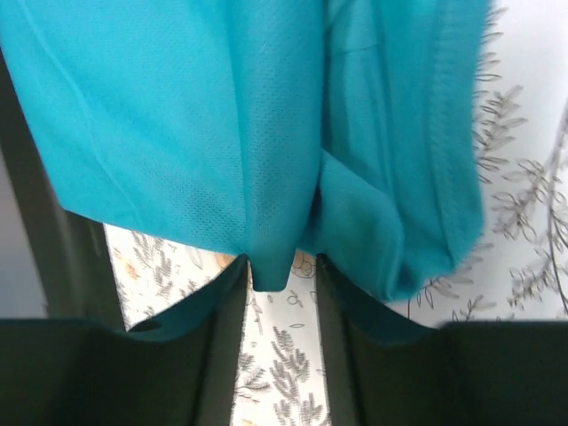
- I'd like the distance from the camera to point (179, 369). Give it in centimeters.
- 5.7 centimeters
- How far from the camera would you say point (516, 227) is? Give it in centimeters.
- 11.6 centimeters
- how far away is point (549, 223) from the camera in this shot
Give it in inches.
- 4.4 inches
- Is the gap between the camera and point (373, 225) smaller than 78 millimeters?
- no
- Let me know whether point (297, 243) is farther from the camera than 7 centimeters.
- yes
